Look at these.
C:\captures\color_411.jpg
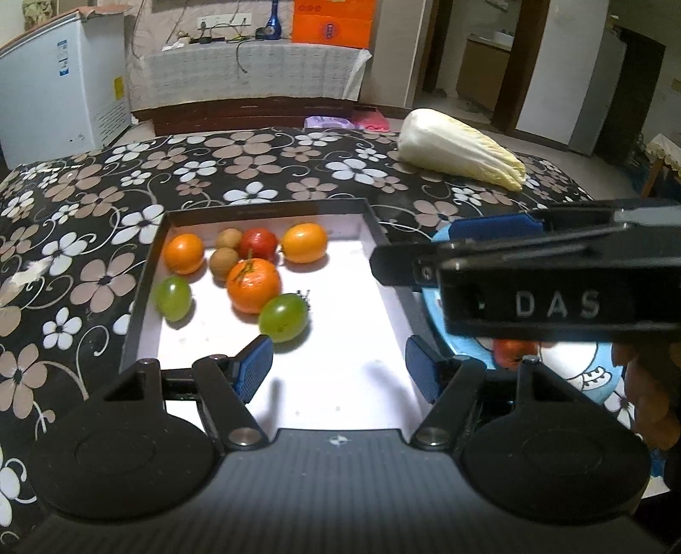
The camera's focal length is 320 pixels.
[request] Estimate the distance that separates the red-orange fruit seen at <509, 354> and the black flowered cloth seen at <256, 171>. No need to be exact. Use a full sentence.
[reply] Taking depth into account, the red-orange fruit seen at <509, 354> and the black flowered cloth seen at <256, 171> are 0.34 m apart.
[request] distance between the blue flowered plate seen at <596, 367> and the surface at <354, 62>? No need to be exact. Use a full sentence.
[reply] Measured point to point, the blue flowered plate seen at <596, 367> and the surface at <354, 62> are 1.69 m apart.
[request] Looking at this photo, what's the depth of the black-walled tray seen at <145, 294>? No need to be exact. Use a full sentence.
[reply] From the lens, the black-walled tray seen at <145, 294> is about 0.18 m away.
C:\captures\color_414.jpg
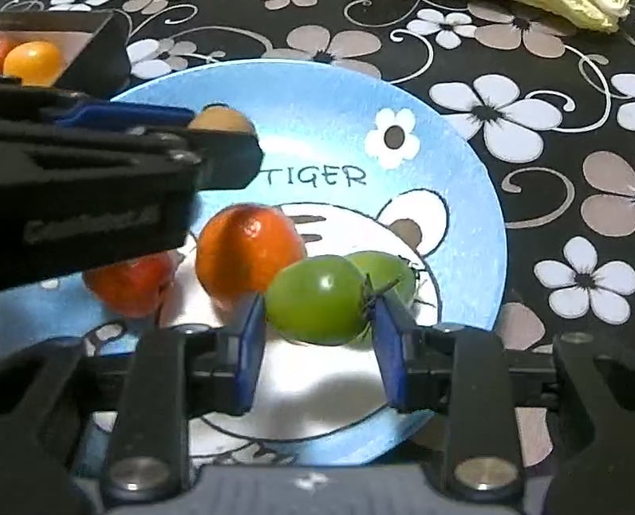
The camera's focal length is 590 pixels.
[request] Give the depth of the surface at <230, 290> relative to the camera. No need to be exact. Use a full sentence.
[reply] Looking through the camera, the surface at <230, 290> is about 0.21 m away.
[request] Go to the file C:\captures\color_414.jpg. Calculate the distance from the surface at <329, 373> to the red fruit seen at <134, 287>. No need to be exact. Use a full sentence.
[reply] The real-world distance between the surface at <329, 373> and the red fruit seen at <134, 287> is approximately 0.08 m.
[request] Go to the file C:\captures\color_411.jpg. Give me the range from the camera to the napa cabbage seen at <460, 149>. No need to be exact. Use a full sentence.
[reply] The distance from the camera to the napa cabbage seen at <460, 149> is 0.38 m.
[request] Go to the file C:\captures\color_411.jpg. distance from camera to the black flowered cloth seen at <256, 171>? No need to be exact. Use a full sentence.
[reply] Looking through the camera, the black flowered cloth seen at <256, 171> is about 0.37 m away.
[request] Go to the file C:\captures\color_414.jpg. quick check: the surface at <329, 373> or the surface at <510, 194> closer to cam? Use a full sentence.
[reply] Comparing how far the surface at <329, 373> and the surface at <510, 194> are from the camera, the nearer is the surface at <329, 373>.
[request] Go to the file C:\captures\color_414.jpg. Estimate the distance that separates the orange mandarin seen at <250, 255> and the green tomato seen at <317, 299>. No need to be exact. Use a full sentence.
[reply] The real-world distance between the orange mandarin seen at <250, 255> and the green tomato seen at <317, 299> is approximately 0.07 m.
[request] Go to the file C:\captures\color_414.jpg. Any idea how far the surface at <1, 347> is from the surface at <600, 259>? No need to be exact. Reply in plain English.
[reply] Straight-line distance, the surface at <1, 347> to the surface at <600, 259>: 0.24 m.
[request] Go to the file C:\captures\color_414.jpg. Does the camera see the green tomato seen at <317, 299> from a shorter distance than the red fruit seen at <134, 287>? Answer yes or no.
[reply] yes
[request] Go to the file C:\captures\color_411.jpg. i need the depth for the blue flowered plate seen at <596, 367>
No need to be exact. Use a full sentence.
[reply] The depth of the blue flowered plate seen at <596, 367> is 0.19 m.
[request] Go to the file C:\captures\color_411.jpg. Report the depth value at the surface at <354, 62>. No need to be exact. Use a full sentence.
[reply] The surface at <354, 62> appears at a camera distance of 1.42 m.
